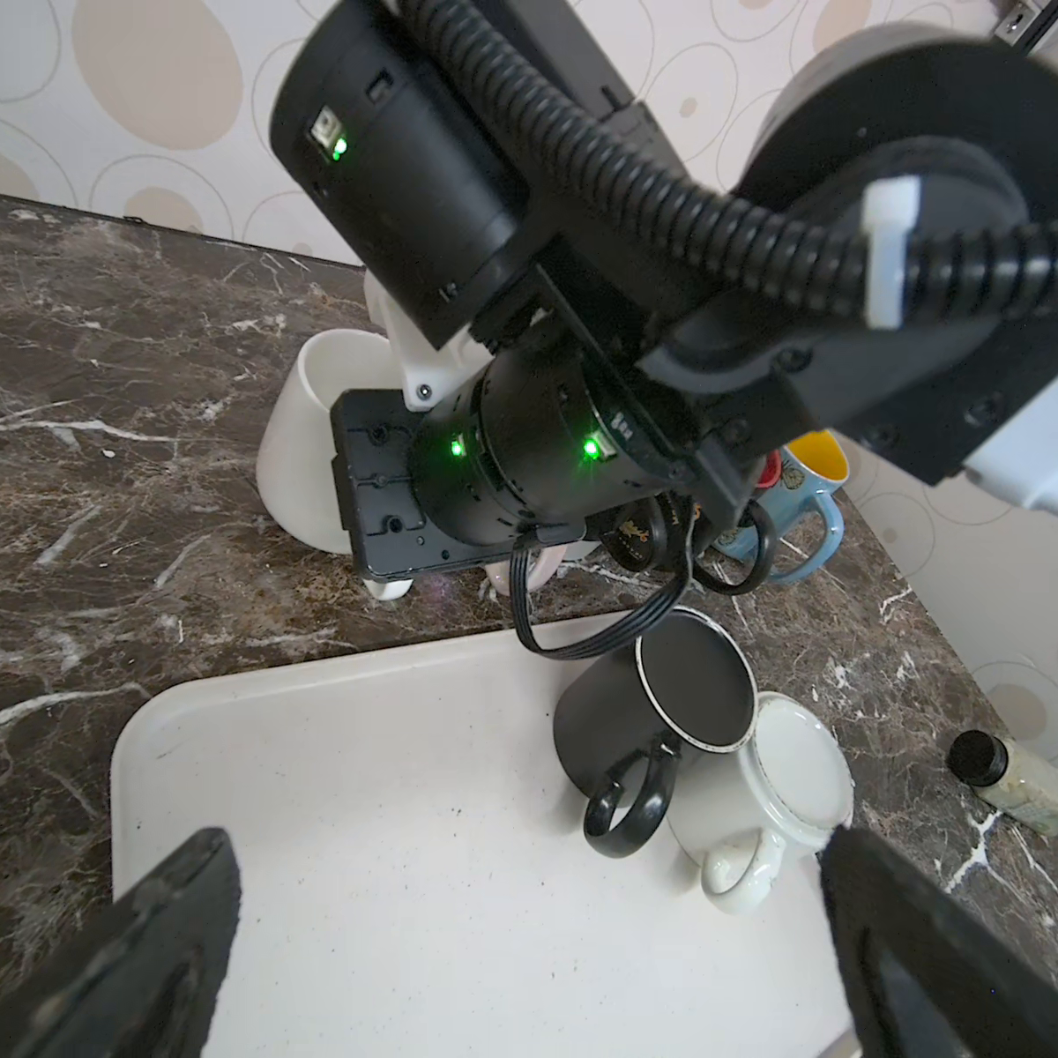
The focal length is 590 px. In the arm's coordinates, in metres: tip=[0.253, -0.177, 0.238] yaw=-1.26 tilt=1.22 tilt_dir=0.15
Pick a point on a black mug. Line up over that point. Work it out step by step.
Black mug: pixel (661, 699)
Where the gripper would land: (304, 1007)
Offset right in the picture: about 0.132 m
Offset up in the picture: about 0.113 m
Picture right, in the arm's axes = (cos(yaw), sin(yaw)) = (cos(-1.26), sin(-1.26)) = (0.306, -0.952)
Picture up, in the arm's axes = (-sin(yaw), cos(yaw)) = (0.952, 0.306)
Move = offset right * picture right + offset up * picture up = 0.132 * (0.306, -0.952) + 0.113 * (0.952, 0.306) = (0.148, -0.091) m
New position = tip + move = (0.253, -0.177) + (0.148, -0.091) = (0.401, -0.268) m
Distance to move = sqrt(0.148^2 + (-0.091)^2) = 0.174 m
Lined up before the move (within 0.02 m)? 0.174 >= 0.02, so no
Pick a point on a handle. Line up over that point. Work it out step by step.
Handle: pixel (621, 839)
Where the gripper would land: (304, 1007)
Offset right in the picture: about 0.125 m
Offset up in the picture: about 0.060 m
Picture right, in the arm's axes = (cos(yaw), sin(yaw)) = (cos(-1.26), sin(-1.26)) = (0.306, -0.952)
Picture up, in the arm's axes = (-sin(yaw), cos(yaw)) = (0.952, 0.306)
Move = offset right * picture right + offset up * picture up = 0.125 * (0.306, -0.952) + 0.060 * (0.952, 0.306) = (0.095, -0.101) m
New position = tip + move = (0.253, -0.177) + (0.095, -0.101) = (0.348, -0.278) m
Distance to move = sqrt(0.095^2 + (-0.101)^2) = 0.139 m
Lined up before the move (within 0.02 m)? 0.139 >= 0.02, so no
